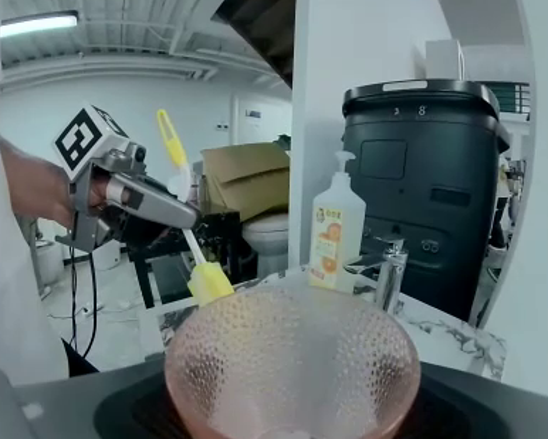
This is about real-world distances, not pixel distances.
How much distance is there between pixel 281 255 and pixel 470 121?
116.4cm

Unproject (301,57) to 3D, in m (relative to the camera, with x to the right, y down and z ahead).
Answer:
(0.106, -0.730, 0.867)

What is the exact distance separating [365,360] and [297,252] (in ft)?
3.149

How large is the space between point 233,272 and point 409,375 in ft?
3.595

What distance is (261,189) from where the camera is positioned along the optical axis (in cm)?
129.0

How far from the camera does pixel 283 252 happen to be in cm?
134.5

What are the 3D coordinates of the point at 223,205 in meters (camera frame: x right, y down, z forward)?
(-0.281, -0.082, 1.206)

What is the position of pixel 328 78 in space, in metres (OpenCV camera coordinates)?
(0.237, -0.663, 0.915)

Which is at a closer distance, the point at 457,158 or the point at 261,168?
the point at 457,158

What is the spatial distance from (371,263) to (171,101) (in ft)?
12.460

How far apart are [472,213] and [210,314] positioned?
2.352ft

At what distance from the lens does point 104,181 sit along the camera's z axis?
214 mm

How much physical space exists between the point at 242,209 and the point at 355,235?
86.6cm

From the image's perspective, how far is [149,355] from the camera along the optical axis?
233 millimetres

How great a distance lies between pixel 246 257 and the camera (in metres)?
1.577

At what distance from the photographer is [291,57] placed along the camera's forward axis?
7.371 ft

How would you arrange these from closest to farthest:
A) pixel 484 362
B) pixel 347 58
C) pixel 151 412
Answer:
pixel 151 412, pixel 484 362, pixel 347 58

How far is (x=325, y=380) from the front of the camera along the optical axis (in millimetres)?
90

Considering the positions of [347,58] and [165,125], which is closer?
[165,125]

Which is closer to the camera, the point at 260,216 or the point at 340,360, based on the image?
the point at 340,360

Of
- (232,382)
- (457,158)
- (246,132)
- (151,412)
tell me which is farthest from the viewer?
(246,132)

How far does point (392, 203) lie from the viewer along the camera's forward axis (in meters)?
0.636

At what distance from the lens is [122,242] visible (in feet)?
0.882
